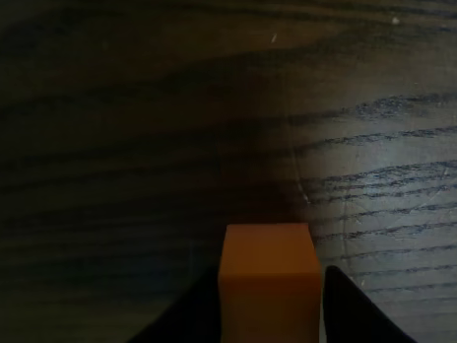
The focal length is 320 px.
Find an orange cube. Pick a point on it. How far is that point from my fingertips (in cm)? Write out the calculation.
Where the fingertips would meet: pixel (270, 284), depth ≈ 9.6 cm
Orange cube: pixel (269, 278), depth ≈ 7.8 cm
Forward = object depth - fingertip depth = 7.8 - 9.6 = -1.8 cm
Right of the fingertips ≈ 0.0 cm
Down from the fingertips ≈ -0.8 cm
Total distance = sqrt(forward^2 + right^2 + down^2) = sqrt((-1.8)^2 + 0.0^2 + (-0.8)^2) = 2.0 cm
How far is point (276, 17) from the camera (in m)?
0.084
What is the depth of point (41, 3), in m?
0.081
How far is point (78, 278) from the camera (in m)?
0.105
